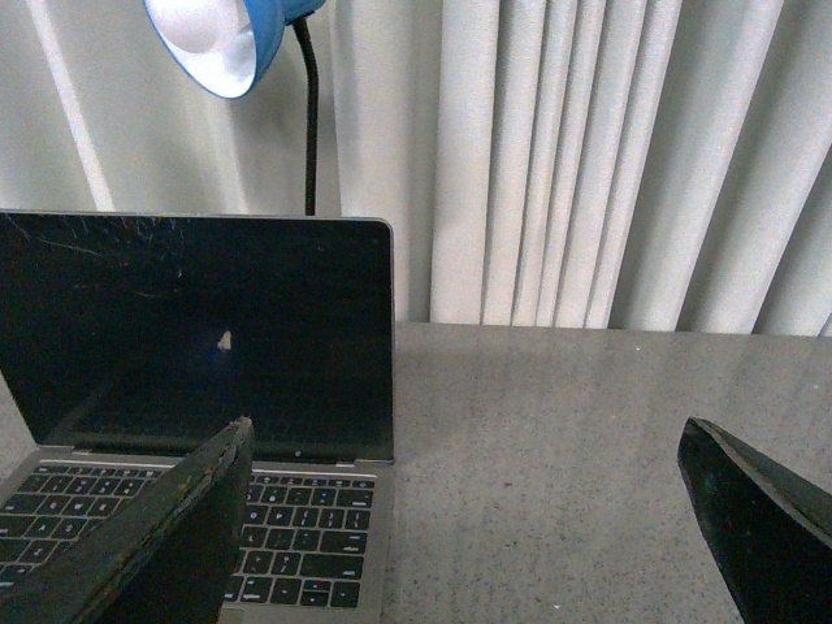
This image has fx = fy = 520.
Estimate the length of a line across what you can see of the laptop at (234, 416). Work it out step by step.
Actual size ≈ 30.1 cm
Opposite edges: (24, 416), (391, 416)
Apparent size = 391 - 24 = 367 px
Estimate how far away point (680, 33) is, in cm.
48.9
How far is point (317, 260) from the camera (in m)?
0.334
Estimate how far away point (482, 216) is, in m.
0.554
